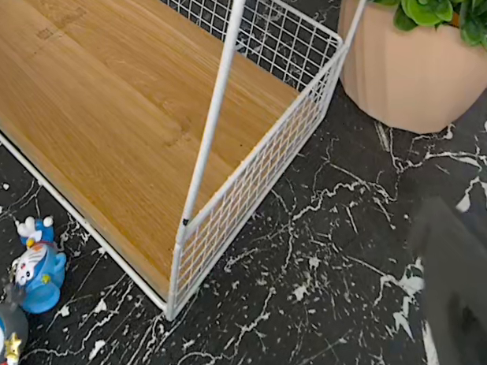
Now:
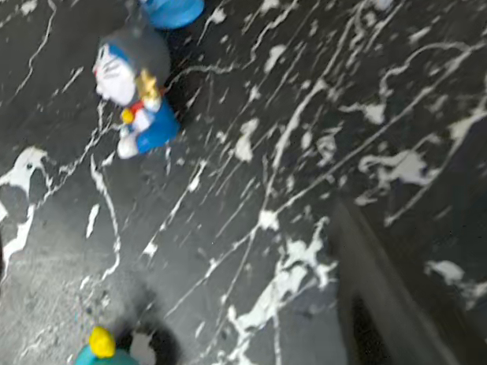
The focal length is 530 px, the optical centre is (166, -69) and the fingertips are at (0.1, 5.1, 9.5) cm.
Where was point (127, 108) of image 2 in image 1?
out of view
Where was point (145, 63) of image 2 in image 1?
[15, 329]
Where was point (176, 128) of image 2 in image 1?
out of view
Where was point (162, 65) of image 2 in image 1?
[23, 338]
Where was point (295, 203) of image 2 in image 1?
out of view
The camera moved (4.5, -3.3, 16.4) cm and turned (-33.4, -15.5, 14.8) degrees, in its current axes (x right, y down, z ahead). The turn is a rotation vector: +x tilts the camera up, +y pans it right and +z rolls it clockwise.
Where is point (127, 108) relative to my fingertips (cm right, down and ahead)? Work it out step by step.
Match in image 1: out of view, so can't triangulate
Depth ≈ 20.0 cm
Right of the camera ≈ -1.5 cm
Down from the camera ≈ 6.2 cm
From the fingertips = (right, down, depth) − fingertips = (-1.5, 6.2, 20.0) − (0.1, 5.1, 9.5) = (-1.6, 1.1, 10.5) cm
Between the fingers? no
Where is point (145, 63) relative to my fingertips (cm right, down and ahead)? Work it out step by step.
Match in image 1: (15, 329)
Lens distortion: small, but non-square pixels can throw off triangulation
Depth ≈ 19.3 cm
Right of the camera ≈ -0.8 cm
Down from the camera ≈ 4.5 cm
From the fingertips = (right, down, depth) − fingertips = (-0.8, 4.5, 19.3) − (0.1, 5.1, 9.5) = (-0.9, -0.6, 9.8) cm
Between the fingers? no
